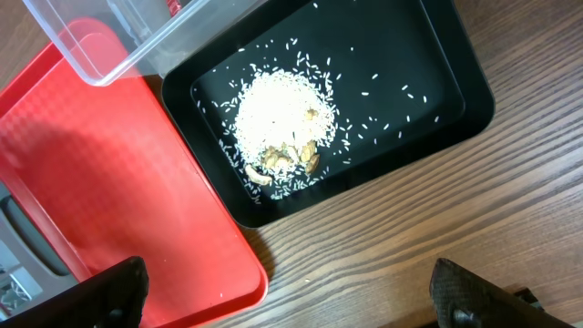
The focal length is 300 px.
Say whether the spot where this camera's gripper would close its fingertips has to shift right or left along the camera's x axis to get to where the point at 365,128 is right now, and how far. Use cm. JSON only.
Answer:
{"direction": "right", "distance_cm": 7.9}

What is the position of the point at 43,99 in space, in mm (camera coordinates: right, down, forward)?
(-321, -83, 383)

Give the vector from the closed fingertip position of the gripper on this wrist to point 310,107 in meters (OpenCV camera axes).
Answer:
(0.022, -0.093, 0.212)

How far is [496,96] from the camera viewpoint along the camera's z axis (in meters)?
0.269

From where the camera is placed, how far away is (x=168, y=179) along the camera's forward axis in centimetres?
37.5

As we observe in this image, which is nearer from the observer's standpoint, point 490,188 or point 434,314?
point 490,188

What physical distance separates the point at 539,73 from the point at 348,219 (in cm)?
22.4

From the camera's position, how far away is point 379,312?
36.2 centimetres

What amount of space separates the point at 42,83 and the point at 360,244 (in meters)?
0.447

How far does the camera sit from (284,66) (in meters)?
0.303

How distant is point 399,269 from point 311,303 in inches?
4.80

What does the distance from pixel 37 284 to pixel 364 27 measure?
0.547 m

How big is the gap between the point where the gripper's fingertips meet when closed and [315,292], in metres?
0.311

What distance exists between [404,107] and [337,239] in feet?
0.543

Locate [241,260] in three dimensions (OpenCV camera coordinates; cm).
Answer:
(-6.1, 12.7, 38.5)

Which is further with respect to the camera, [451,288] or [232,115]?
[232,115]

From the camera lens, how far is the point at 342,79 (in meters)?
0.294

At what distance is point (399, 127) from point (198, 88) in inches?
8.69

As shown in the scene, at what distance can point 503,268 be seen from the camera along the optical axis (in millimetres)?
313

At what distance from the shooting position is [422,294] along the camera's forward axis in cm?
34.3

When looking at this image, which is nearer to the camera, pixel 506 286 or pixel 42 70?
pixel 506 286

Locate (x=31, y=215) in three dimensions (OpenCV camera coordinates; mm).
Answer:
(-386, 79, 439)

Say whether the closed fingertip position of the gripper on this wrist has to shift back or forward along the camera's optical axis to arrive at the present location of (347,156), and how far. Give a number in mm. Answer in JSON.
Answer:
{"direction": "forward", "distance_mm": 220}

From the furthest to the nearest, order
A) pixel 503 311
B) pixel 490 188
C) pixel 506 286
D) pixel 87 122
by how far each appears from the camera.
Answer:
pixel 87 122
pixel 506 286
pixel 490 188
pixel 503 311

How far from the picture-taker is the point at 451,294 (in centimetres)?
8.3

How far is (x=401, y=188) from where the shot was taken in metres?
0.314

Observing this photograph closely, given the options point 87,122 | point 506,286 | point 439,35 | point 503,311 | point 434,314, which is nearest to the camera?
point 503,311
